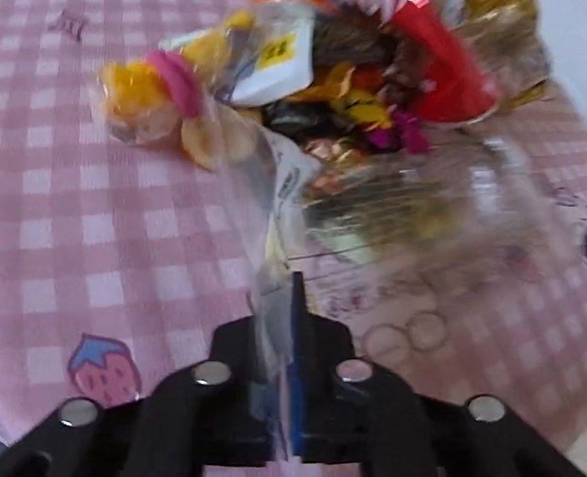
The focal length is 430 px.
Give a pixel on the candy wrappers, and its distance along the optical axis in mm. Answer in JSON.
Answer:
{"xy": [342, 105], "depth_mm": 183}

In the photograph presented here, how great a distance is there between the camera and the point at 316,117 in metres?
0.18

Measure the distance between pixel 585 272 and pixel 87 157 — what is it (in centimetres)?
28.1

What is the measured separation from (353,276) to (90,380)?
0.10 m

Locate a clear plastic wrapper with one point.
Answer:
(411,216)

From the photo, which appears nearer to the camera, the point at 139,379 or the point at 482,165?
the point at 139,379

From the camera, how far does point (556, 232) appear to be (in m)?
0.23

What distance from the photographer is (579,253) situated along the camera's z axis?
0.23m

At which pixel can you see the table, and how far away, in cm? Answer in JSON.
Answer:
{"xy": [29, 202], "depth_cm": 14.0}

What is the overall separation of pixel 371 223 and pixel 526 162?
0.16m

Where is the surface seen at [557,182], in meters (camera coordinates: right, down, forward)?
(0.191, -0.034, 0.265)

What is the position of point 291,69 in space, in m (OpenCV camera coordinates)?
(-0.001, -0.065, 0.157)

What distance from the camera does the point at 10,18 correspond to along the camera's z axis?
0.18m

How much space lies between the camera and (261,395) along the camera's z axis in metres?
0.08

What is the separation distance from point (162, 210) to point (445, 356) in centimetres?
12.7

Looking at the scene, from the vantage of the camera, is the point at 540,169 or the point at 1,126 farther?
the point at 540,169

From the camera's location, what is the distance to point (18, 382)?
110mm

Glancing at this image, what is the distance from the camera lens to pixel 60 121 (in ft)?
0.53

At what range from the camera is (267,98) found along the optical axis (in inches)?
6.40

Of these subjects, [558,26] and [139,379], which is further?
[558,26]
